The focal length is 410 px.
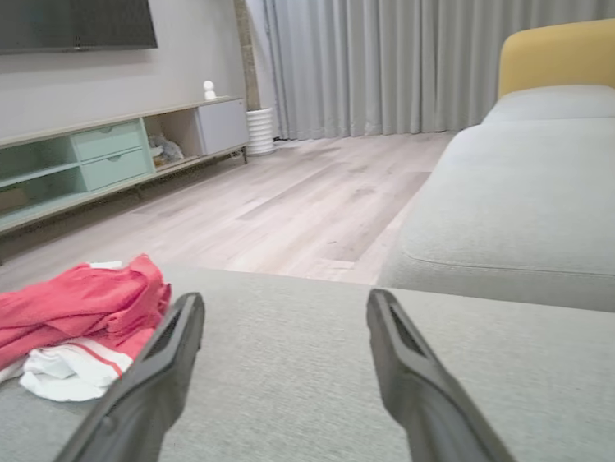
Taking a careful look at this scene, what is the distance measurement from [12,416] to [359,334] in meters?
0.271

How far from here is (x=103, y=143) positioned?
209.7 cm

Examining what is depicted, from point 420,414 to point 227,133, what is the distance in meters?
3.011

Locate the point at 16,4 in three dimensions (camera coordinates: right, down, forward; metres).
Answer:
(-1.396, -1.092, 1.922)

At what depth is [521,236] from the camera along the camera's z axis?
54.7cm

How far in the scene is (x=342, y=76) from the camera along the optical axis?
3733 millimetres

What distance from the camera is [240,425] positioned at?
0.240m

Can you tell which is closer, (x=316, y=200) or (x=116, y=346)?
(x=116, y=346)

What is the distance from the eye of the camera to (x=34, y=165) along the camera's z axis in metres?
2.052

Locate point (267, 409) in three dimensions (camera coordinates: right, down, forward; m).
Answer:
(-0.026, 0.115, 0.250)

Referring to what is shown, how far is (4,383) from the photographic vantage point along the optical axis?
0.309m

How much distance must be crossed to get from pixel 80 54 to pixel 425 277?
8.224ft

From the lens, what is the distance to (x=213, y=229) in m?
1.816

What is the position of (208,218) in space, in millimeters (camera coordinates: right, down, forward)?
(-488, -60, 1973)

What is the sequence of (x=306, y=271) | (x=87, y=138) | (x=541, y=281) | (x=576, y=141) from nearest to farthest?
(x=541, y=281)
(x=576, y=141)
(x=306, y=271)
(x=87, y=138)

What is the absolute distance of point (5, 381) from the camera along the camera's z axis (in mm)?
311

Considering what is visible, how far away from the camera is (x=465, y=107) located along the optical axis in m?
3.394

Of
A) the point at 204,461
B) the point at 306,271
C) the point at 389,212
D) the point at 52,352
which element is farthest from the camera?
the point at 389,212

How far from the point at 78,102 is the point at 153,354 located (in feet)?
8.814

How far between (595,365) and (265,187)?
7.423 ft

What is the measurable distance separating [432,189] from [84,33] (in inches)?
90.33

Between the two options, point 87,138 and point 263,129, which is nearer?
point 87,138

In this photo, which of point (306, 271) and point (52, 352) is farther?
point (306, 271)
